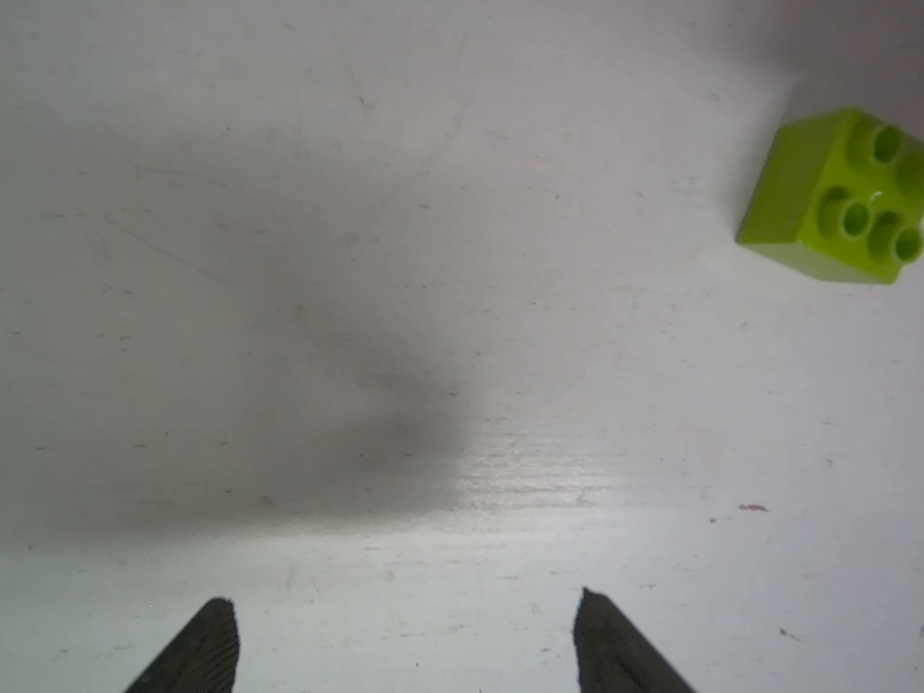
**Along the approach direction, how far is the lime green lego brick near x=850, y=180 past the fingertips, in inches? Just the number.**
2.3

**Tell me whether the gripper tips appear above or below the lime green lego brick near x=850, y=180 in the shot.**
below

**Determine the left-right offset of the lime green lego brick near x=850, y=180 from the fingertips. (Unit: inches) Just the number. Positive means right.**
4.2

